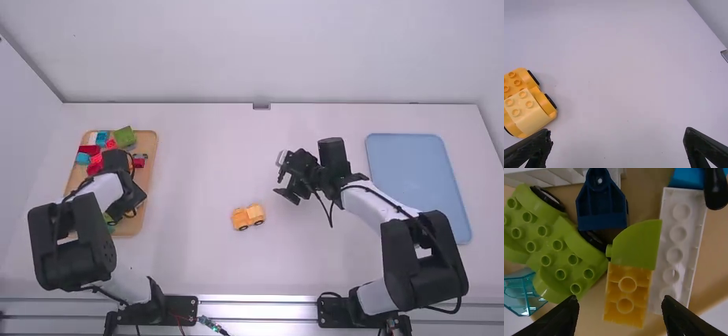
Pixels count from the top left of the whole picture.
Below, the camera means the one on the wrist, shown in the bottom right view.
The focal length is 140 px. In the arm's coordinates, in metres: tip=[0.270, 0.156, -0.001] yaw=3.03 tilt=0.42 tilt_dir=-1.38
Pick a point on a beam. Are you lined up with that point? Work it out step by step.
Beam: pixel (675, 256)
Where the gripper would land: (624, 288)
Error right in the picture ≈ 0.042 m
Error up in the picture ≈ 0.032 m
Picture right, in the arm's axes = (cos(yaw), sin(yaw)) = (cos(3.03), sin(3.03)) = (-0.994, 0.111)
Picture up, in the arm's axes = (-sin(yaw), cos(yaw)) = (-0.111, -0.994)
Move = error right × picture right + error up × picture up = 0.042 × (-0.994, 0.111) + 0.032 × (-0.111, -0.994) = (-0.045, -0.027) m
Target = tip + move = (0.270, 0.156) + (-0.045, -0.027) = (0.225, 0.129) m
Length of the move = √((-0.045)² + (-0.027)²) = 0.052 m
Lined up (within 0.02 m)? 0.052 ≥ 0.02, so no
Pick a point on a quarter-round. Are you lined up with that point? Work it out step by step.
Quarter-round: pixel (638, 242)
Where the gripper would land: (624, 288)
Error right in the picture ≈ 0.013 m
Error up in the picture ≈ 0.042 m
Picture right, in the arm's axes = (cos(yaw), sin(yaw)) = (cos(3.03), sin(3.03)) = (-0.994, 0.111)
Picture up, in the arm's axes = (-sin(yaw), cos(yaw)) = (-0.111, -0.994)
Move = error right × picture right + error up × picture up = 0.013 × (-0.994, 0.111) + 0.042 × (-0.111, -0.994) = (-0.018, -0.040) m
Target = tip + move = (0.270, 0.156) + (-0.018, -0.040) = (0.252, 0.116) m
Length of the move = √((-0.018)² + (-0.040)²) = 0.044 m
Lined up (within 0.02 m)? 0.044 ≥ 0.02, so no
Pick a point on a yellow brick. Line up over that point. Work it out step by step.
Yellow brick: pixel (624, 316)
Where the gripper would land: (624, 288)
Error right in the picture ≈ 0.003 m
Error up in the picture ≈ -0.012 m
Picture right, in the arm's axes = (cos(yaw), sin(yaw)) = (cos(3.03), sin(3.03)) = (-0.994, 0.111)
Picture up, in the arm's axes = (-sin(yaw), cos(yaw)) = (-0.111, -0.994)
Move = error right × picture right + error up × picture up = 0.003 × (-0.994, 0.111) + (-0.012) × (-0.111, -0.994) = (-0.002, 0.012) m
Target = tip + move = (0.270, 0.156) + (-0.002, 0.012) = (0.268, 0.168) m
Length of the move = √((-0.002)² + 0.012²) = 0.012 m
Lined up before moving (within 0.02 m)? 0.012 < 0.02, so yes
